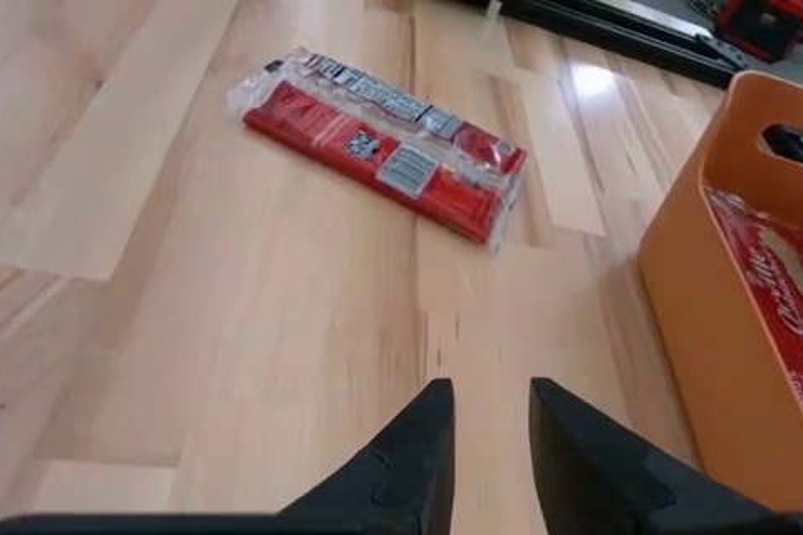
**Question:** Can you confirm whether the barcode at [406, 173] is wider than 4 cm? Return a boolean.
**Answer:** False

**Question:** Which way, left or right, should the barcode be dragged across the image to reach the basket at [763, 451]?
**Answer:** Right

**Question:** Direction in the image for moving the barcode to the basket at [763, 451]? Answer up or down.
**Answer:** Down

